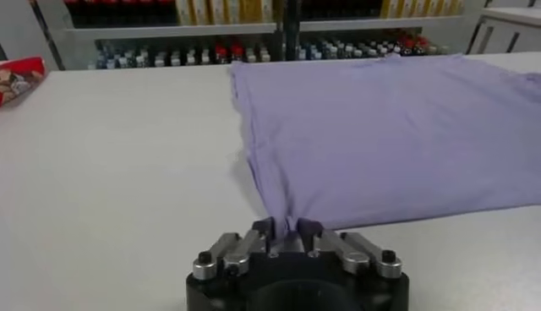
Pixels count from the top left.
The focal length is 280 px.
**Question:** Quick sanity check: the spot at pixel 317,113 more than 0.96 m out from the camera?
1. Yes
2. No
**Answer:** 2

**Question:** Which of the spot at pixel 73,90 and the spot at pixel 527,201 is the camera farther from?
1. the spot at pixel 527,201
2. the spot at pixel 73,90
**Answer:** 2

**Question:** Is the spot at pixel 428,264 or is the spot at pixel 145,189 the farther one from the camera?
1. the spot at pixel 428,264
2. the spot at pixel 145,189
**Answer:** 2

